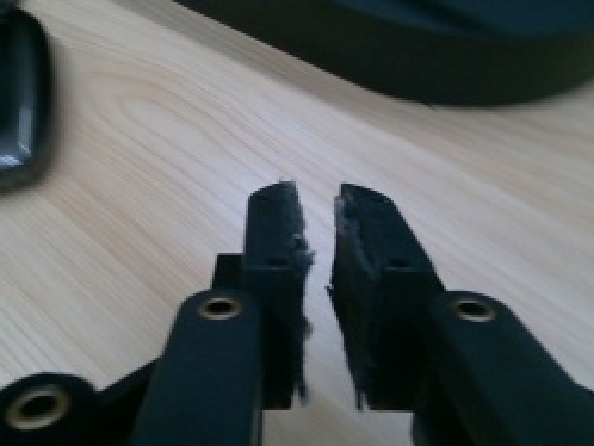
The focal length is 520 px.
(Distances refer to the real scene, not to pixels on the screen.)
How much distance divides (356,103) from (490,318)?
12.4 cm

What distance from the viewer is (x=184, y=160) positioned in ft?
0.56

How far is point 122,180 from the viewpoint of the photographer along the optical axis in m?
0.17

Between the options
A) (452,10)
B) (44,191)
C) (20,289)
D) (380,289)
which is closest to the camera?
(380,289)

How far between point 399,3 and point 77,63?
0.13 m

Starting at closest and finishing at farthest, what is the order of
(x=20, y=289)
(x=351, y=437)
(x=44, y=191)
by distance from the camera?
(x=351, y=437)
(x=20, y=289)
(x=44, y=191)

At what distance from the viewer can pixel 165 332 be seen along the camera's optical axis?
13.5 centimetres

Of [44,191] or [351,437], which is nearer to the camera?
[351,437]

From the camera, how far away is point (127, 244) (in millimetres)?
151

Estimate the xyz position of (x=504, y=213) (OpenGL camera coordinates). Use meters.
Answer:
(0.061, 0.003, -0.155)

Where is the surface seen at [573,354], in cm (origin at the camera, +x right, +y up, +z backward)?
(6.8, -3.2, -13.1)

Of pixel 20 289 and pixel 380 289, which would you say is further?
pixel 20 289

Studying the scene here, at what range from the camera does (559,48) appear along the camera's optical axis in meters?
0.16

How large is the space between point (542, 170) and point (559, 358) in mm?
62

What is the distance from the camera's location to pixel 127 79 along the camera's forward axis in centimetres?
19.3

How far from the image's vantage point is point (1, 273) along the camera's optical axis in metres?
0.14

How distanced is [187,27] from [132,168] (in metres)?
0.08

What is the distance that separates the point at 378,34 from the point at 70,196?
4.40 inches

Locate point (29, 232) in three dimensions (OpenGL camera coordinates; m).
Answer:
(-0.081, -0.003, -0.154)

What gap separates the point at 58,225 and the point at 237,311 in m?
0.10

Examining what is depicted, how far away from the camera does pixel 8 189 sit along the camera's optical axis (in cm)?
16.3

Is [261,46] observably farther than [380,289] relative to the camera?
Yes

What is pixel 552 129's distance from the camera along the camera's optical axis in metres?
0.17
